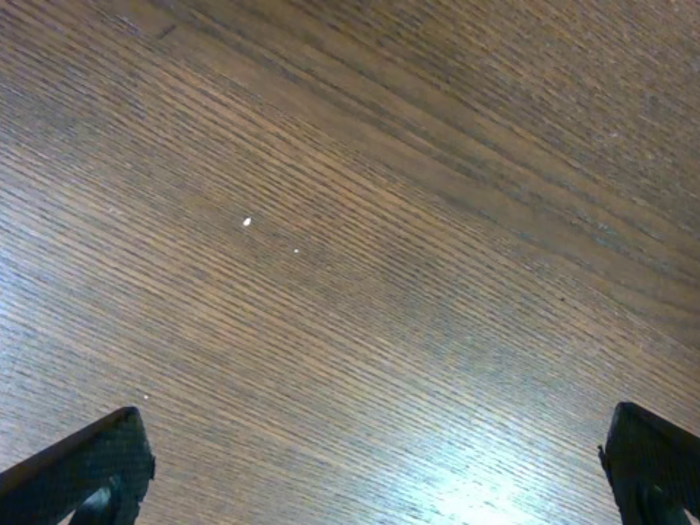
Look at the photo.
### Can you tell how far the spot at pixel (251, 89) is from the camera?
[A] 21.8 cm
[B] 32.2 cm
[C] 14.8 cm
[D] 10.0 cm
C

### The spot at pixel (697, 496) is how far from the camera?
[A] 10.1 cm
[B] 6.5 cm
B

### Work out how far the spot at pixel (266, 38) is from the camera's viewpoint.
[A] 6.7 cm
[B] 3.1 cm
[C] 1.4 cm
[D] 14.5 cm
D

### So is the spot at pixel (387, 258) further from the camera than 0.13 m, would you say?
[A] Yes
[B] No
A

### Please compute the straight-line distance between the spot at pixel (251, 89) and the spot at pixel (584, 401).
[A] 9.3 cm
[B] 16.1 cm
B

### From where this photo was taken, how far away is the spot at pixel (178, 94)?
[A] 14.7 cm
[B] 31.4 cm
A

